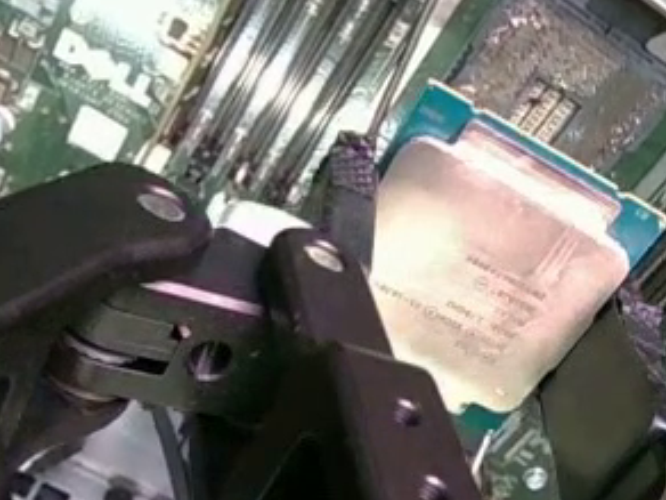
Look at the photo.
Q: Estimate how far the spot at <575, 69> lies from the spot at <619, 55> in the physical scene. (in m)
A: 0.011
Q: Camera distance of the spot at <619, 55>? (in m)
A: 0.221
Q: Has the spot at <167, 218> got more than 0.08 m of space between it and the camera? True or false?
A: True
Q: what is distance between the spot at <345, 236> and the spot at <217, 65>
(in m)
A: 0.123
Q: The spot at <345, 236> is how far from the camera? (in m)
A: 0.124
Q: The spot at <217, 65> is less than 0.1 m from camera, true? True or false?
A: False
